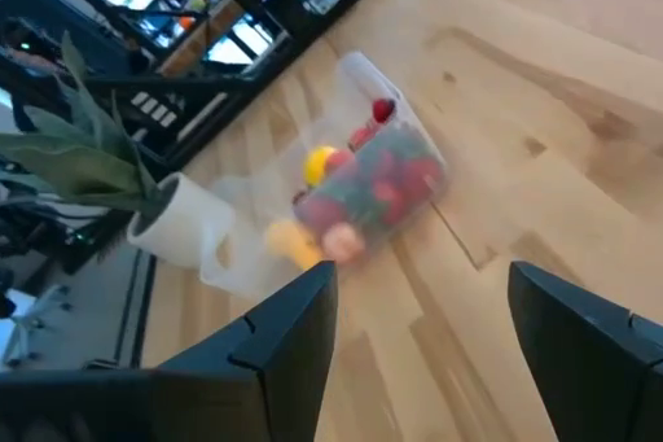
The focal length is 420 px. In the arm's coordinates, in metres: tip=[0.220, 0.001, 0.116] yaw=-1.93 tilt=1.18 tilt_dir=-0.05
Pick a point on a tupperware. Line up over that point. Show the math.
Tupperware: at (369, 170)
Where the gripper would land: (590, 403)
Gap right in the image ≈ -0.088 m
Gap up in the image ≈ 0.155 m
Image right, in the arm's axes = (cos(yaw), sin(yaw)) = (cos(-1.93), sin(-1.93)) = (-0.352, -0.936)
Image up, in the arm's axes = (-sin(yaw), cos(yaw)) = (0.936, -0.352)
Move = gap right · image right + gap up · image up = -0.088 · (-0.352, -0.936) + 0.155 · (0.936, -0.352) = (0.176, 0.028) m
Goal = tip + move = (0.220, 0.001) + (0.176, 0.028) = (0.396, 0.029) m
Distance to move = √(0.176² + 0.028²) = 0.178 m
Lined up already (within 0.02 m)? 0.178 ≥ 0.02, so no
